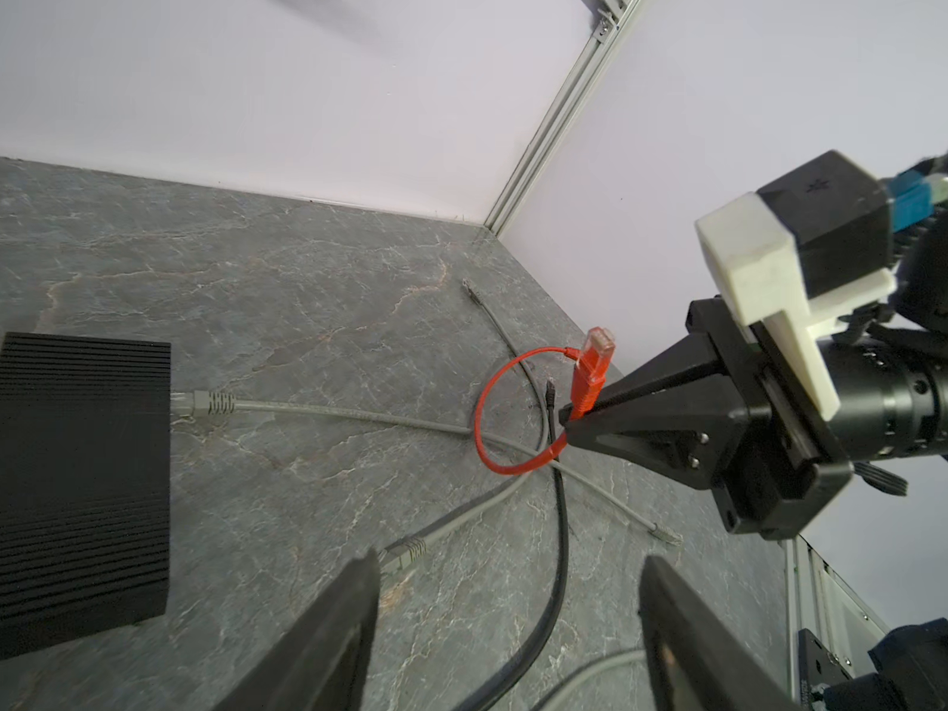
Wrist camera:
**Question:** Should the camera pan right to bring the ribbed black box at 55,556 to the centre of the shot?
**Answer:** no

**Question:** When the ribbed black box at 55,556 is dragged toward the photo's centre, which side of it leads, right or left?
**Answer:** right

